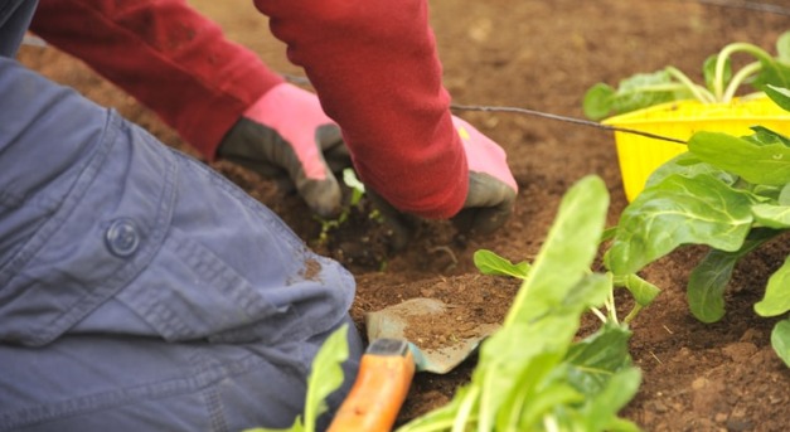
line length the garden trowel at pixel (425, 348) to the green leaf at pixel (563, 251)	0.23 meters
measured distance the gardening glove at pixel (478, 197) to the green leafy plant at pixel (347, 208)	0.23 meters
the green leaf at pixel (563, 251) distance from viewpoint	1.15 meters
estimated 3D distance, the point at (115, 255) to the point at (539, 222)	0.59 meters
the green leafy plant at pixel (347, 208) depth	1.71 meters
